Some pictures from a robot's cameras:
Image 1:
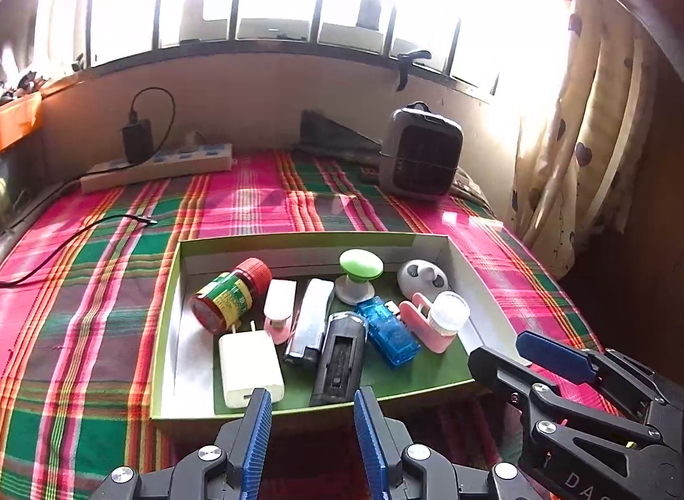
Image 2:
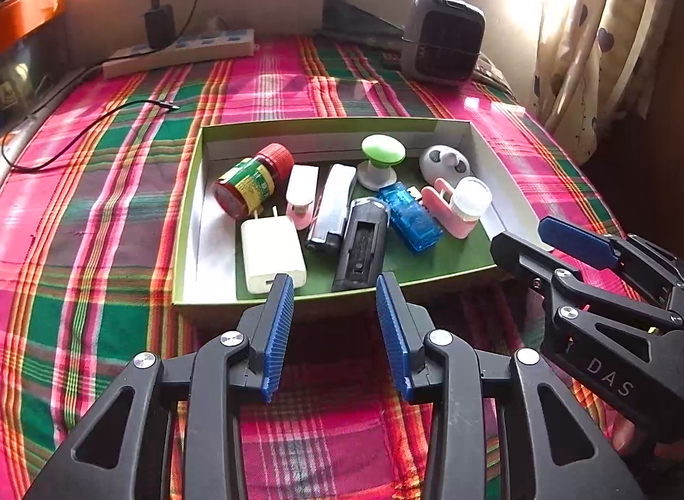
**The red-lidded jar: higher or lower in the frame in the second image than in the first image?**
higher

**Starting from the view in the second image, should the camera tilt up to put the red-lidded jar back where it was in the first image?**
yes

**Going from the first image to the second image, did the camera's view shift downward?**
yes

